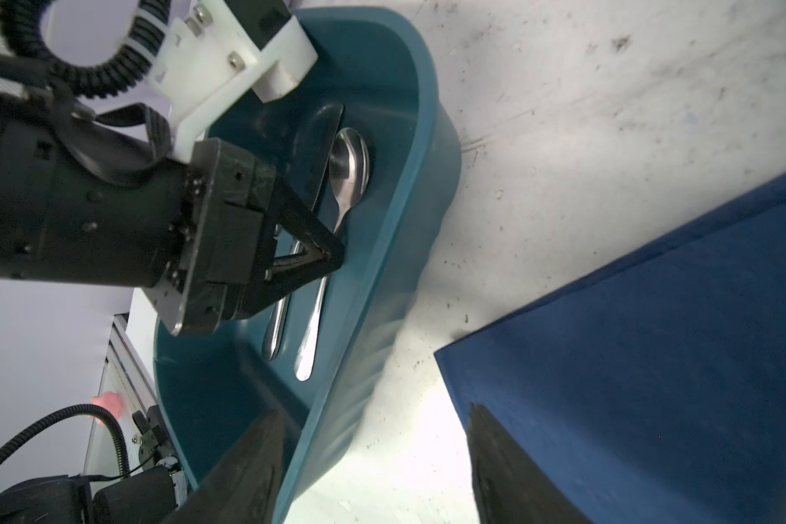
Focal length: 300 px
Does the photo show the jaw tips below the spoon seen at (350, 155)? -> yes
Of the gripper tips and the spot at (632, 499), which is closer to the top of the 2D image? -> the gripper tips
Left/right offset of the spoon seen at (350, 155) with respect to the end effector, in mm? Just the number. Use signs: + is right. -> -10
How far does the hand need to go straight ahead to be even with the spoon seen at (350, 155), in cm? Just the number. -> 13.3
